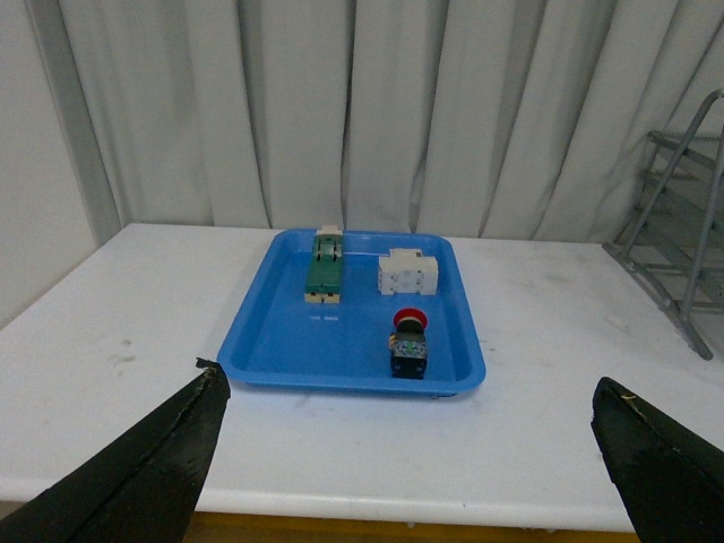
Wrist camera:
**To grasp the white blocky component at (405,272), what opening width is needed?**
About 78mm across.

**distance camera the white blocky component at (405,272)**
I'd estimate 582mm.

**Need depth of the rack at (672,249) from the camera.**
The camera is 586mm from the rack at (672,249).

